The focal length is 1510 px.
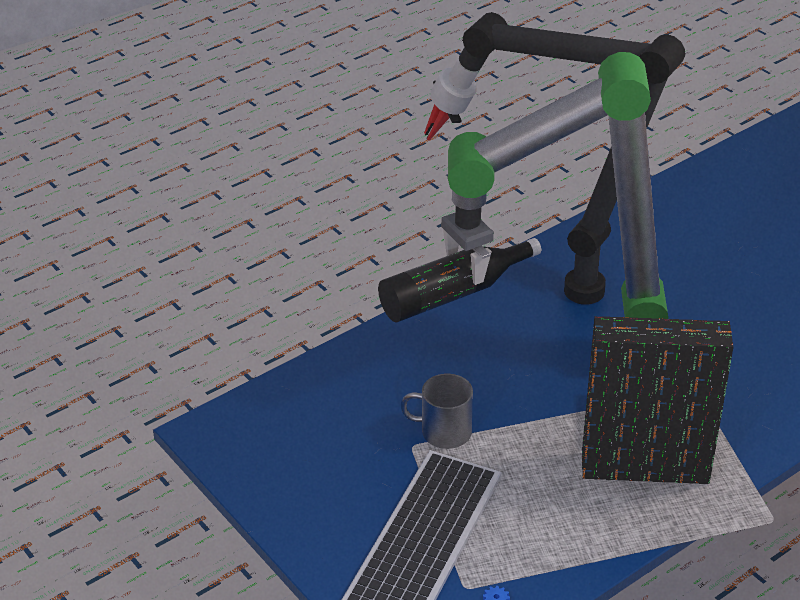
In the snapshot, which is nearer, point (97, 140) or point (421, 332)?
point (421, 332)

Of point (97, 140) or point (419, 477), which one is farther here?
point (97, 140)

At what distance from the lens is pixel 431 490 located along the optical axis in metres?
2.48

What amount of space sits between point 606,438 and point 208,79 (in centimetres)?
290.8

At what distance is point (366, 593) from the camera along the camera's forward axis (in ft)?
7.62

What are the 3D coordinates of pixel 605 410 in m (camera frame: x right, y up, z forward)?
(0.328, -0.177, 2.417)

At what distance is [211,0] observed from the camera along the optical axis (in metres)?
5.43

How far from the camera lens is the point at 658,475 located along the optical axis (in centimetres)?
250.5

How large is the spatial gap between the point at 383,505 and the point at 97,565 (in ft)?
3.93

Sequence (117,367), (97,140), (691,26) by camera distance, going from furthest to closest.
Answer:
(691,26) → (97,140) → (117,367)

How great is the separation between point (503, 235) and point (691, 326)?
2032 millimetres

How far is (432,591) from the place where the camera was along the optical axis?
2.33 meters

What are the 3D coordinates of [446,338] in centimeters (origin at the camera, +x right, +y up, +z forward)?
(8.6, -7.1, 279.7)

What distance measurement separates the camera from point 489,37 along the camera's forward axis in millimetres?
2635

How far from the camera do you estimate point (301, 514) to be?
2472mm

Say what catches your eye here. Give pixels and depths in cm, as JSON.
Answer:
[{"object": "box", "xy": [655, 399], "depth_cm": 239.4}, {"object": "keyboard", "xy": [425, 531], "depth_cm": 242.1}]

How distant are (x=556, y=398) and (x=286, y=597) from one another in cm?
100.3

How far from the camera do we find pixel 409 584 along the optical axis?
7.664 feet
